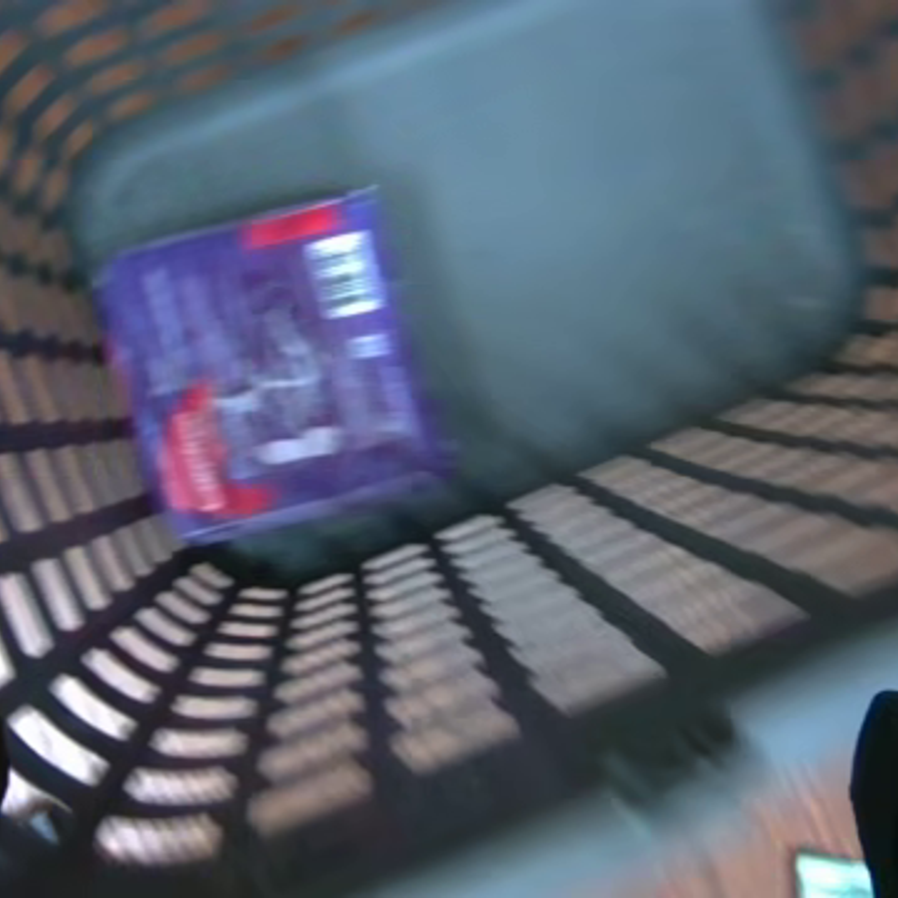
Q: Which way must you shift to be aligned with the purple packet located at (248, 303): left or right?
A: Left
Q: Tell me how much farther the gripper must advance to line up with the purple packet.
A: 25.0 cm
